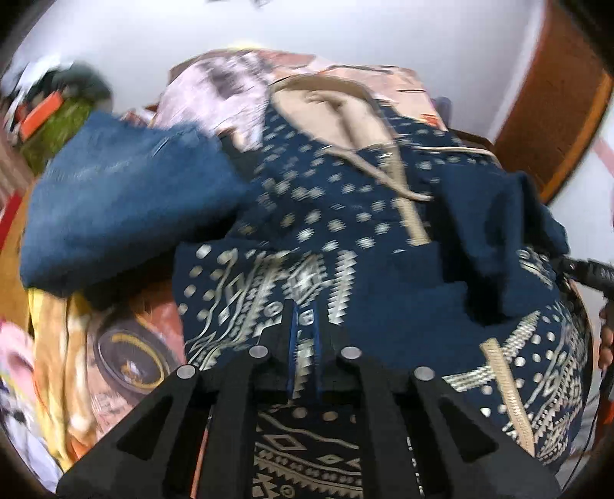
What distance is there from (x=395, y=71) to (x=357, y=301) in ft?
2.388

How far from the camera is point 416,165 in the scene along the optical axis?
0.226m

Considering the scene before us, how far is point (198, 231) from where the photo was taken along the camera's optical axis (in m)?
0.165

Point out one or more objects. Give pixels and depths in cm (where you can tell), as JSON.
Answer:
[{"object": "patterned garment", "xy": [345, 215], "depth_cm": 22.0}, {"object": "dark sleeve", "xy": [495, 230]}, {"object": "blue folded cloth", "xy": [123, 207], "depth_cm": 13.5}]

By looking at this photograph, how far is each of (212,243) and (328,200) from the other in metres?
0.113

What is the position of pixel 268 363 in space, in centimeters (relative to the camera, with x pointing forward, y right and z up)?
(7.4, -1.3, -4.0)

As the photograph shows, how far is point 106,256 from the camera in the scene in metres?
0.131

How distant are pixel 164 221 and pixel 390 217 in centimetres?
20.3

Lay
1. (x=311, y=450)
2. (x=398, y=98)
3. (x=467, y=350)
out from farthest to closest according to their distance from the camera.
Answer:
(x=398, y=98)
(x=467, y=350)
(x=311, y=450)

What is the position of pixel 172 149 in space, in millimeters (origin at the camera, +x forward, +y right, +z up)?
(199, -139, 101)

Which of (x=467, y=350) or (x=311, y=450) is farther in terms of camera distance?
(x=467, y=350)

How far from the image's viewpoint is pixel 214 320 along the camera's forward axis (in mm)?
184

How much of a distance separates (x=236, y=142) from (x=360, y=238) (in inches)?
10.81

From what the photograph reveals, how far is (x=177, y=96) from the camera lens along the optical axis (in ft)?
1.164

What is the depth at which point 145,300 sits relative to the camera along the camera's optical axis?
0.220 m

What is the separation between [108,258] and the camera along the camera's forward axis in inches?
5.28

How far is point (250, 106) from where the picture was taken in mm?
388

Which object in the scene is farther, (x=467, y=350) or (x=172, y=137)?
(x=172, y=137)
